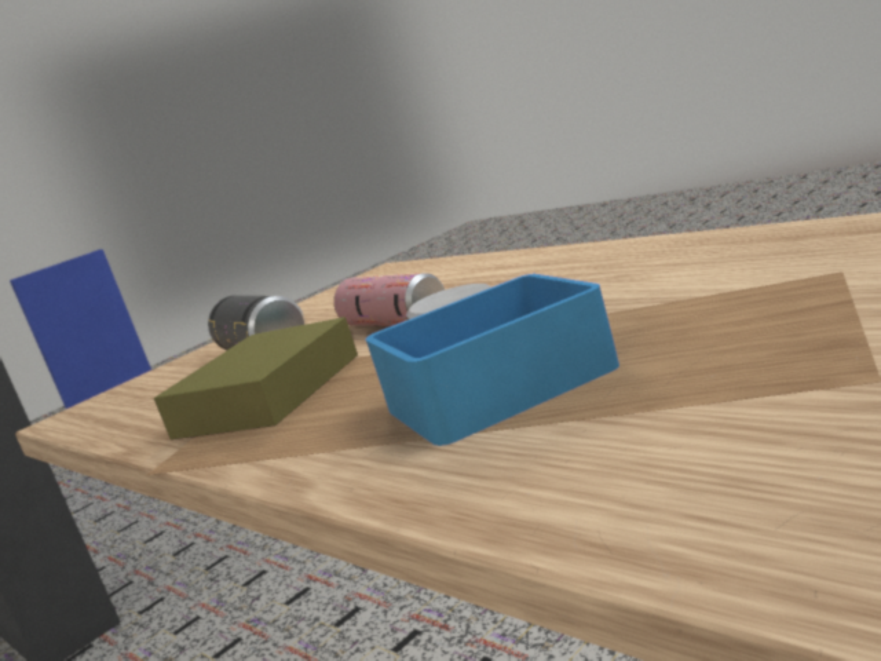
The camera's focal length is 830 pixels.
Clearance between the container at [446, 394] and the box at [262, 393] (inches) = 4.2
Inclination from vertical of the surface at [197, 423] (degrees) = 0
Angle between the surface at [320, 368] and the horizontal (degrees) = 90
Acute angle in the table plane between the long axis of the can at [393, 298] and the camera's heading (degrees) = 39
